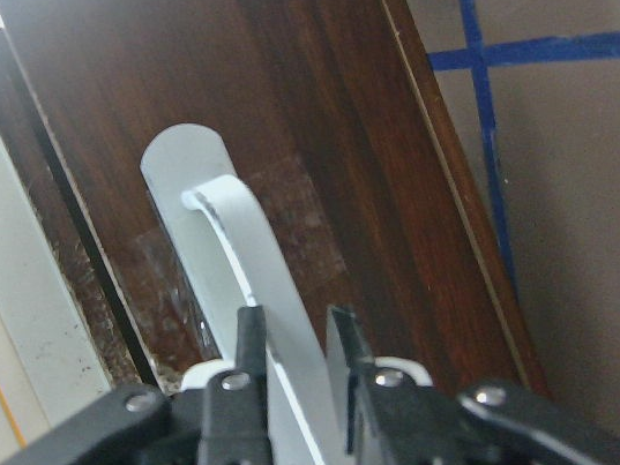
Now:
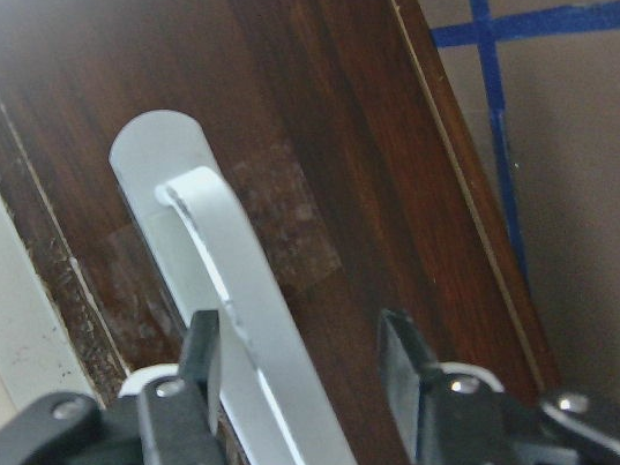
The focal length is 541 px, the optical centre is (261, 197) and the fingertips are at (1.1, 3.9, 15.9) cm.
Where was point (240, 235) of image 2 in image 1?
[263, 238]
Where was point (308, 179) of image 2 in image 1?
[317, 189]
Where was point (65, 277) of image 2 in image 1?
[88, 277]
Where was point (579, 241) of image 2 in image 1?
[562, 251]
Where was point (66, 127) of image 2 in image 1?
[101, 138]
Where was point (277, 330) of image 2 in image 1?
[294, 326]
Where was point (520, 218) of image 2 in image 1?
[509, 230]
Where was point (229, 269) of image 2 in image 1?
[252, 268]
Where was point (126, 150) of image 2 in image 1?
[156, 159]
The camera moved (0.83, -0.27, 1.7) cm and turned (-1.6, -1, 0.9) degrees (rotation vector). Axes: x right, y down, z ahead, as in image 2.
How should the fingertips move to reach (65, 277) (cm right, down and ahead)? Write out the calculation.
In image 1: (88, 277)
Lens distortion: small
With the camera's turn undone = (88, 277) rotated by (1.6, 1, -0.9) degrees = (100, 264)
Disparity in x = 100 - 65 = 35 px
Pixels from centre = 100 - 261 = -161 px
Depth = (focal length × move right - pixels from centre × move ahead) / disparity = (541 × 0.83 - (-161) × 1.7) / 35 = (449.03 - (-273.7)) / 35 = 722.73 / 35 = 20.6 cm
Right of the camera = (x - centre x) × depth / focal length = (65 - 261) × 20.6 / 541 = -7.5 cm
Down from the camera = (y - centre y) × depth / focal length = (277 - 197) × 20.6 / 541 = 3.0 cm
Offset = (right, down, depth) - fingertips = (-7.5, 3.0, 20.6) - (1.1, 3.9, 15.9) = (-8.6, -0.9, 4.7) cm
Between the fingers? no
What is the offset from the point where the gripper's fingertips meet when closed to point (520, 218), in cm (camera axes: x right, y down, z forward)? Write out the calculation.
In image 1: (509, 230)
Lens distortion: small
With the camera's turn undone = (509, 230) rotated by (1.6, 1, -0.9) degrees = (521, 211)
Disparity in y = 211 - 218 = -7 px, too small to triangulate
Depth by eye ≈ 26.0 cm
Right of the camera = (x - centre x) × depth / focal length = (520 - 261) × 26.0 / 541 = 12.4 cm
Down from the camera = (y - centre y) × depth / focal length = (218 - 197) × 26.0 / 541 = 1.0 cm
Offset = (right, down, depth) - fingertips = (12.4, 1.0, 26.0) - (1.1, 3.9, 15.9) = (11.3, -2.9, 10.1) cm
Between the fingers? no
